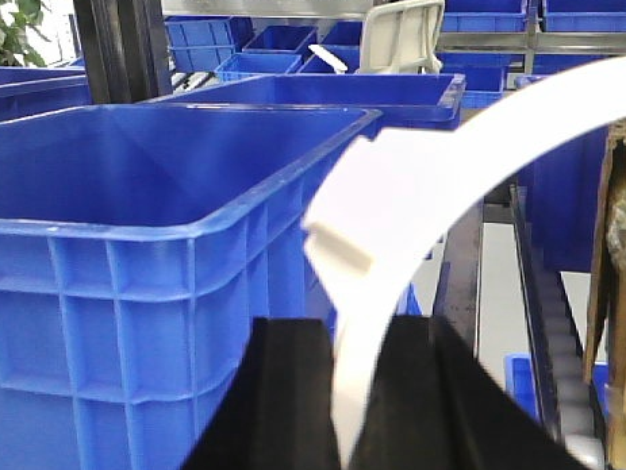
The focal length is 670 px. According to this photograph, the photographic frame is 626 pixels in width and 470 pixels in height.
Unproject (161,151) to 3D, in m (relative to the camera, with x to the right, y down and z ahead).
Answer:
(-0.165, -0.091, 0.740)

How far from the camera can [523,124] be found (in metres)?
0.099

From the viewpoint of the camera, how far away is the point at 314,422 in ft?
0.290

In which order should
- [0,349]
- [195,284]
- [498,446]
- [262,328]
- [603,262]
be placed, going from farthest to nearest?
1. [603,262]
2. [0,349]
3. [195,284]
4. [262,328]
5. [498,446]

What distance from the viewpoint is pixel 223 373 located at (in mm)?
329

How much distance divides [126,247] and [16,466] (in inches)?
5.66

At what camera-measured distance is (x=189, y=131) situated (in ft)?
2.375

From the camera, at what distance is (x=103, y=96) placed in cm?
101.2

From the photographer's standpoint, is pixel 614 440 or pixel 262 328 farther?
pixel 614 440

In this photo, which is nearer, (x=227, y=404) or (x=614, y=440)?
(x=227, y=404)

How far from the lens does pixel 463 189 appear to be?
3.90 inches

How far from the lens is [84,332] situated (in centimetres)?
30.8

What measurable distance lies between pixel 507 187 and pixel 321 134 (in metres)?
0.526

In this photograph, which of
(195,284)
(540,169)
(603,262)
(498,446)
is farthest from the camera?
(540,169)

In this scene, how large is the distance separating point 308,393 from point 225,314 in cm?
23.1

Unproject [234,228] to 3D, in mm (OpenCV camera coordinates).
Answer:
(-36, -3, 312)

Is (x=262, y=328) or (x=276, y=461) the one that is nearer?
(x=276, y=461)

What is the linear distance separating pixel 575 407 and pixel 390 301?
425mm

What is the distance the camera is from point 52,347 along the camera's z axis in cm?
31.6

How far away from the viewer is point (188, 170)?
29.03 inches

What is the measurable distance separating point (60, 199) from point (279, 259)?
0.379 meters

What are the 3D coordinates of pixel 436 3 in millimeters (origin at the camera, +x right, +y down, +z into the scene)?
(466, -882, 2492)

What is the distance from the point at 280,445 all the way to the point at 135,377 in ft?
0.787
